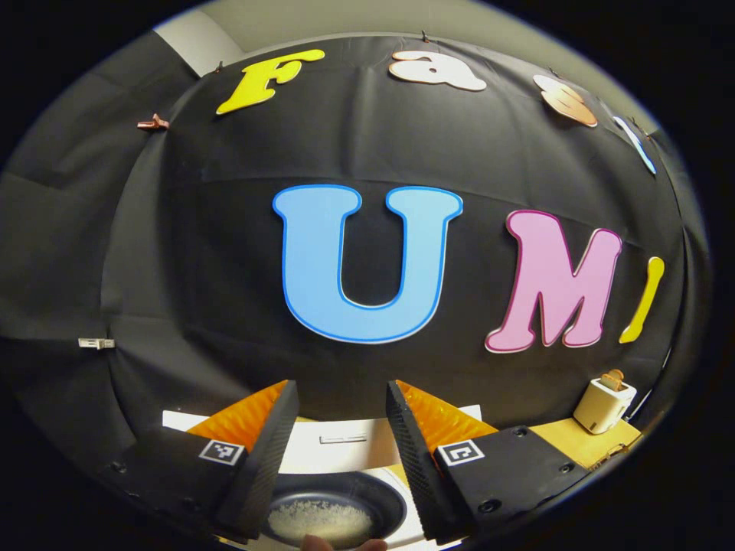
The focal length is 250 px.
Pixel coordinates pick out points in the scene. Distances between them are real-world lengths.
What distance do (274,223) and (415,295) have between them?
0.972 ft

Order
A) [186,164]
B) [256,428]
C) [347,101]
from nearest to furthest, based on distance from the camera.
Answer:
[256,428] < [347,101] < [186,164]

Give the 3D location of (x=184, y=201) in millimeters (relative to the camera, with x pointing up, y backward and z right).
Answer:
(208, -439, -430)

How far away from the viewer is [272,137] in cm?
40.6

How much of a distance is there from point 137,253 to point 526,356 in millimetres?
935

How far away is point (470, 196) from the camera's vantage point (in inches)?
15.00

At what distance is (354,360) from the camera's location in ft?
1.478

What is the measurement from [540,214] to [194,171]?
0.757m

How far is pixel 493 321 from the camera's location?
16.12 inches

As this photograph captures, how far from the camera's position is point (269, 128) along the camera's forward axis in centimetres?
40.4

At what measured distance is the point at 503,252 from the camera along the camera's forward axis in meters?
0.388

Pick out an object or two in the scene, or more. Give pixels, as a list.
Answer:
- rice cooker (320, 458)
- narrow plate (343, 439)

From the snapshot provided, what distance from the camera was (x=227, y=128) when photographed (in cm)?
41.3

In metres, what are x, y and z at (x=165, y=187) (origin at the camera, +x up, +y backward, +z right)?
(0.270, -0.438, -0.515)

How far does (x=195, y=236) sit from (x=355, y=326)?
41.7 centimetres

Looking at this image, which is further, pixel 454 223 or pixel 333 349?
pixel 333 349

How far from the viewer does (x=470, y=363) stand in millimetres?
428
